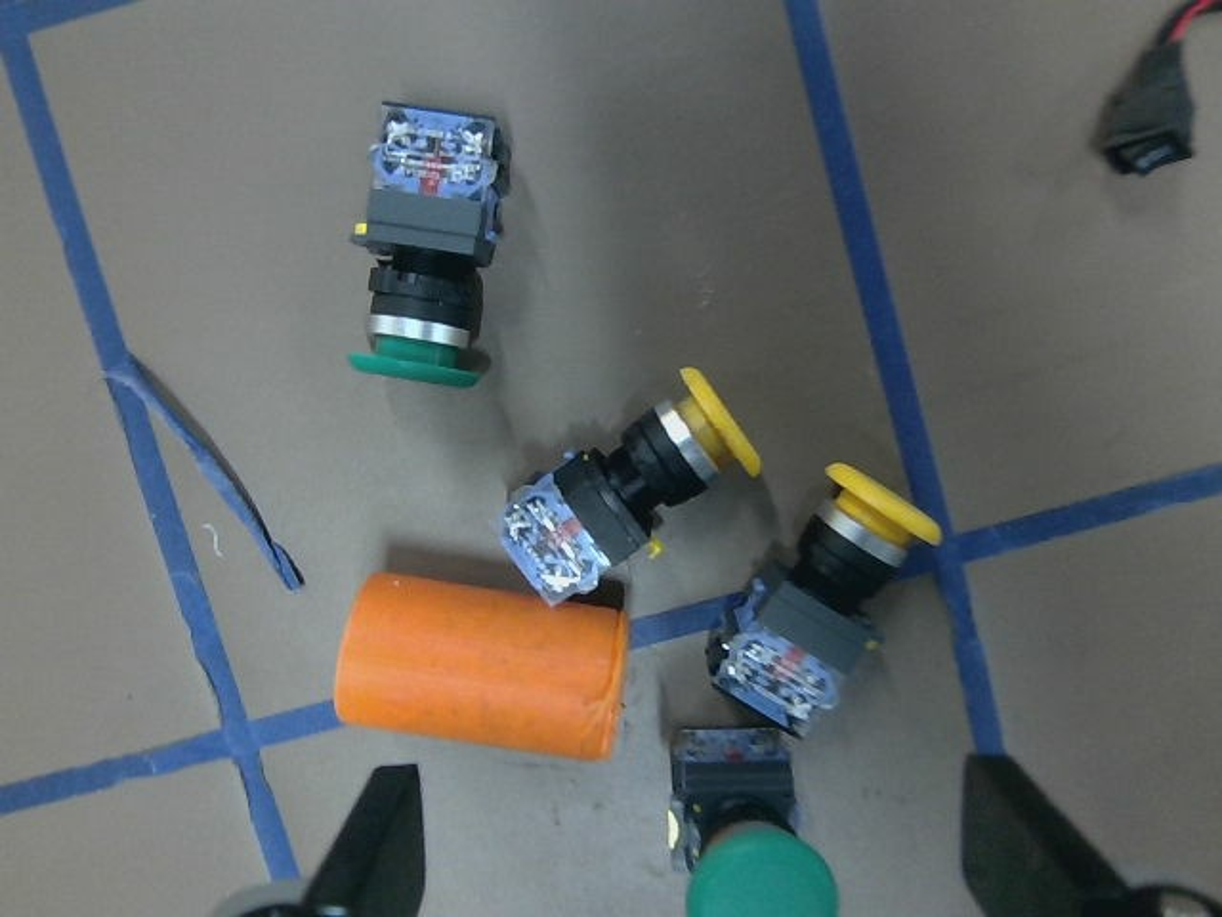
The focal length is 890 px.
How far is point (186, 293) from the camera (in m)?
0.28
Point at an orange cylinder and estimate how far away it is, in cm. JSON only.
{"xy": [447, 660], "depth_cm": 24.9}
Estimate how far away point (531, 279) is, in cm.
27.9
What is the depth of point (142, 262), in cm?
27.8
